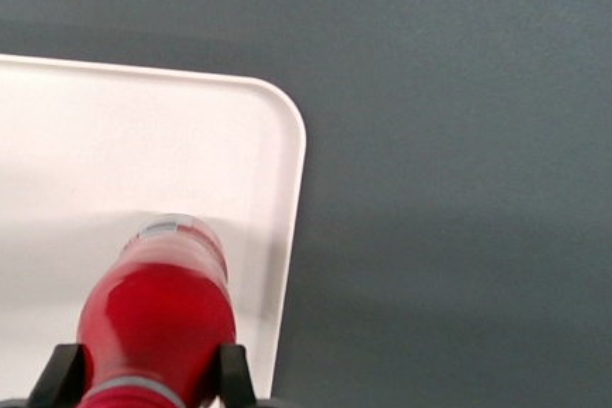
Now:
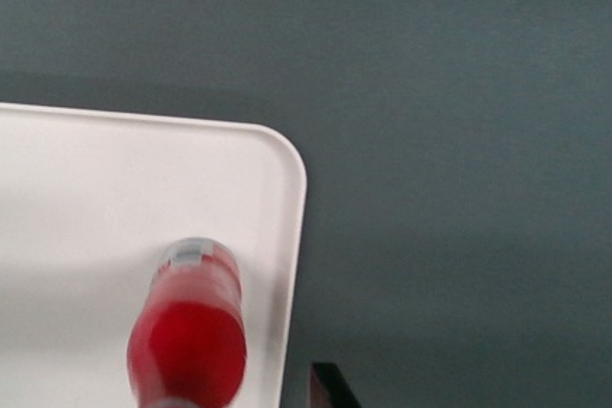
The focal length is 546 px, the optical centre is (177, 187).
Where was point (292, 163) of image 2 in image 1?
[291, 120]
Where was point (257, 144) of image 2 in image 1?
[253, 100]
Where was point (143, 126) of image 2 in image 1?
[129, 79]
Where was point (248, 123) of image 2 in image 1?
[244, 77]
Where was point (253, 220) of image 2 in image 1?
[247, 183]
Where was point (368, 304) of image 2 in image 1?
[369, 273]
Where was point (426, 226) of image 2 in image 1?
[432, 190]
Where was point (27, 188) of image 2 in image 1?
[3, 147]
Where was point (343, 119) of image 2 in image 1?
[346, 73]
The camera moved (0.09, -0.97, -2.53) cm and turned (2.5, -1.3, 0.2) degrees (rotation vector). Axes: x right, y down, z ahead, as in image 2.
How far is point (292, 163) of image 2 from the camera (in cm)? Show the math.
In image 1: (291, 120)
Lens distortion: small
Corrected for the turn = (291, 120) rotated by (-2.5, 1.3, -0.2) degrees = (303, 143)
Shift in y = 143 - 163 = -20 px
Pixels from centre = 143 - 187 = -44 px
Depth = (focal length * move down - pixels from centre * move ahead) / shift = (546 * (-0.97) - (-44) * (-2.53)) / (-20) = (-529.62 - 111.32) / (-20) = -640.94 / (-20) = 32.0 cm
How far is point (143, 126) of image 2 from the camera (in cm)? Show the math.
In image 1: (129, 79)
Lens distortion: small
Corrected for the turn = (129, 79) rotated by (-2.5, 1.3, -0.2) degrees = (141, 104)
Shift in y = 104 - 126 = -22 px
Pixels from centre = 104 - 187 = -83 px
Depth = (focal length * move down - pixels from centre * move ahead) / shift = (546 * (-0.97) - (-83) * (-2.53)) / (-22) = (-529.62 - 209.99) / (-22) = -739.61 / (-22) = 33.6 cm
